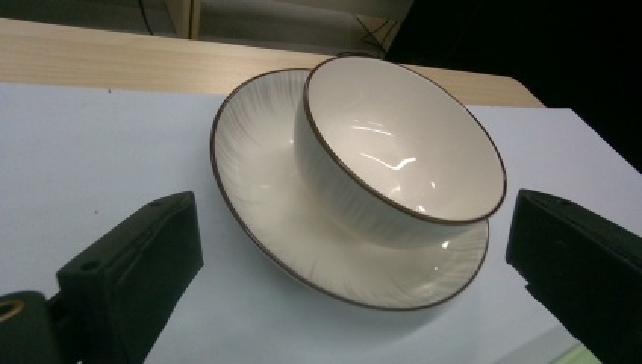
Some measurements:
is the bowl near [388, 128] thinner than 6 centimetres across
Options: No | Yes
No
distance from camera to the saucer?
Options: 30.3 centimetres | 11.3 centimetres | 49.5 centimetres | 18.5 centimetres
18.5 centimetres
Find the distance between the bowl near [388, 128] and the camera.
Options: 40.4 centimetres | 21.1 centimetres
21.1 centimetres
